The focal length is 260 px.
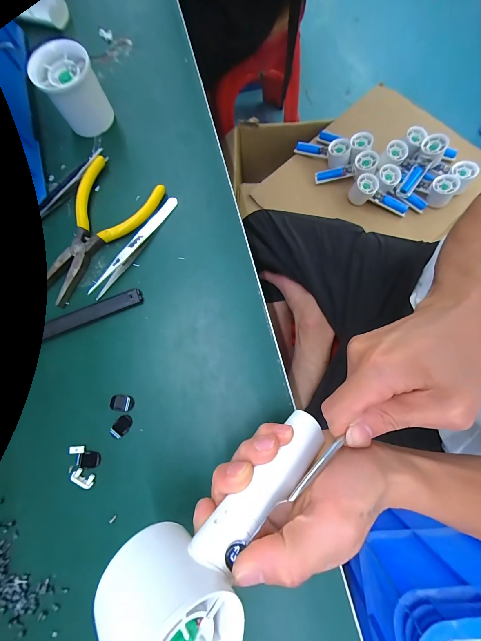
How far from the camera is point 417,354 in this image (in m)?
0.150

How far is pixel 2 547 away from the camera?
209 millimetres

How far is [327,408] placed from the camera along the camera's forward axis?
0.555 ft

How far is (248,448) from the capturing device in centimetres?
16.9

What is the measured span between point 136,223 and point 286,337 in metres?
0.451

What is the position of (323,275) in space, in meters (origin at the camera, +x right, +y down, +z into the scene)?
(0.154, -0.083, 0.483)

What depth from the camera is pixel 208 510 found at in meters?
0.156

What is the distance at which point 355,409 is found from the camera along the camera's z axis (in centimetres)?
15.8

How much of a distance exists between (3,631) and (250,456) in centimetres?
24.3

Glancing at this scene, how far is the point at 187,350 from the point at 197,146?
0.725ft

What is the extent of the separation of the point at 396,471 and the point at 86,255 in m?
0.309

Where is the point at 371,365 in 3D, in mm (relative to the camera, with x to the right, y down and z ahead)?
(78, 27, 154)

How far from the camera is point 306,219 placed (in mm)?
530

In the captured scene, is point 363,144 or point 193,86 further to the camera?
point 363,144

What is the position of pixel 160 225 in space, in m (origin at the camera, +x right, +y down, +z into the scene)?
(-0.080, -0.094, 0.259)

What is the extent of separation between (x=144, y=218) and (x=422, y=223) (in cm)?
74.3

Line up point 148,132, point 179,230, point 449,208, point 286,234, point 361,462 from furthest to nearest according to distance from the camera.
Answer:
point 449,208, point 286,234, point 148,132, point 179,230, point 361,462

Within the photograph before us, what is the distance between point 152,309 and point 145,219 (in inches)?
3.57

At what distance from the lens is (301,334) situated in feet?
1.581

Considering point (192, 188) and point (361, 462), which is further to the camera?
point (192, 188)

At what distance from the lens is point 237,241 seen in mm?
254

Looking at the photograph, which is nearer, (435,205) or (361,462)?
(361,462)

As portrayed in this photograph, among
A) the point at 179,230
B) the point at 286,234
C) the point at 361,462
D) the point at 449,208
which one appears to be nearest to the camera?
the point at 361,462
